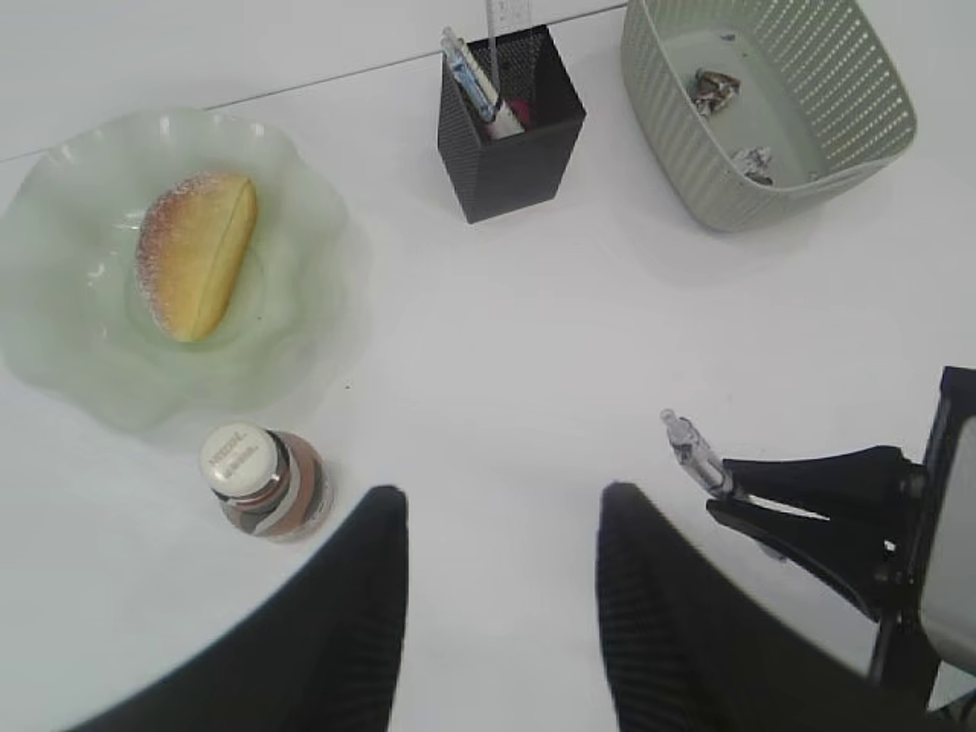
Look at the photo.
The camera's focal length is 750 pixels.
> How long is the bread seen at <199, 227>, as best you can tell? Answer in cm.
Approximately 10.7 cm.
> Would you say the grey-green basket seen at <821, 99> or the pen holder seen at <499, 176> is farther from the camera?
The grey-green basket.
